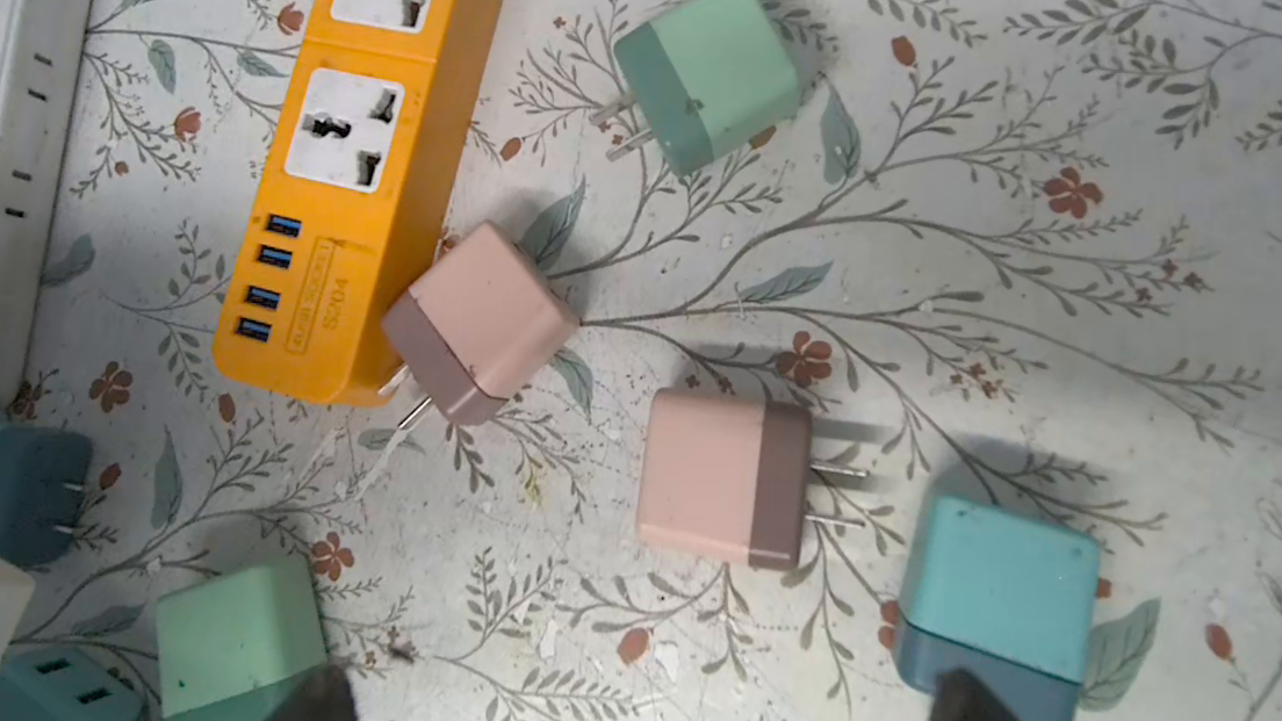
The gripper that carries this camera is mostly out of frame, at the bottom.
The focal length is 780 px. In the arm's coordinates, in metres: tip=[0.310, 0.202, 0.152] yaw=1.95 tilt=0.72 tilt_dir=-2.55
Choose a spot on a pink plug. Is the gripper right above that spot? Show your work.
Pink plug: pixel (722, 475)
Going straight down, the gripper lands at: (739, 575)
Error right in the image ≈ -0.001 m
Error up in the image ≈ 0.026 m
Image right, in the arm's axes = (cos(yaw), sin(yaw)) = (cos(1.95), sin(1.95)) = (-0.370, 0.929)
Image up, in the arm's axes = (-sin(yaw), cos(yaw)) = (-0.929, -0.370)
Move = error right × image right + error up × image up = -0.001 × (-0.370, 0.929) + 0.026 × (-0.929, -0.370) = (-0.024, -0.011) m
New position = tip + move = (0.310, 0.202) + (-0.024, -0.011) = (0.286, 0.191) m
Distance to move = √((-0.024)² + (-0.011)²) = 0.026 m
Lined up (within 0.02 m)? 0.026 ≥ 0.02, so no
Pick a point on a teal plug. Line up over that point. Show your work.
Teal plug: pixel (999, 599)
Going straight down, the gripper lands at: (739, 575)
Error right in the image ≈ 0.066 m
Error up in the image ≈ -0.001 m
Image right, in the arm's axes = (cos(yaw), sin(yaw)) = (cos(1.95), sin(1.95)) = (-0.370, 0.929)
Image up, in the arm's axes = (-sin(yaw), cos(yaw)) = (-0.929, -0.370)
Move = error right × image right + error up × image up = 0.066 × (-0.370, 0.929) + (-0.001) × (-0.929, -0.370) = (-0.023, 0.062) m
New position = tip + move = (0.310, 0.202) + (-0.023, 0.062) = (0.287, 0.264) m
Distance to move = √((-0.023)² + 0.062²) = 0.066 m
Lined up before moving (within 0.02 m)? 0.066 ≥ 0.02, so no
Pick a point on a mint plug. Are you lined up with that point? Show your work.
Mint plug: pixel (710, 67)
Going straight down, the gripper lands at: (739, 575)
Error right in the image ≈ -0.004 m
Error up in the image ≈ 0.136 m
Image right, in the arm's axes = (cos(yaw), sin(yaw)) = (cos(1.95), sin(1.95)) = (-0.370, 0.929)
Image up, in the arm's axes = (-sin(yaw), cos(yaw)) = (-0.929, -0.370)
Move = error right × image right + error up × image up = -0.004 × (-0.370, 0.929) + 0.136 × (-0.929, -0.370) = (-0.125, -0.054) m
New position = tip + move = (0.310, 0.202) + (-0.125, -0.054) = (0.185, 0.148) m
Distance to move = √((-0.125)² + (-0.054)²) = 0.136 m
Lined up (within 0.02 m)? 0.136 ≥ 0.02, so no
